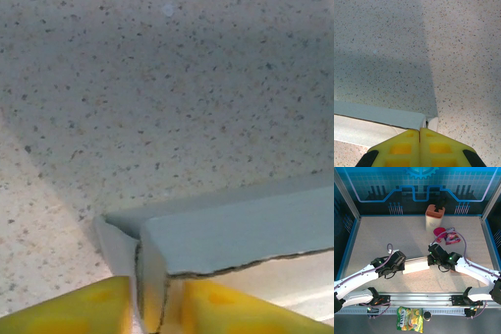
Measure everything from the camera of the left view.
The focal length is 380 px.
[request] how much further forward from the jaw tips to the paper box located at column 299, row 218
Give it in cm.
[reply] About 2.4 cm
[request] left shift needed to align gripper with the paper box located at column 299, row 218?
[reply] No
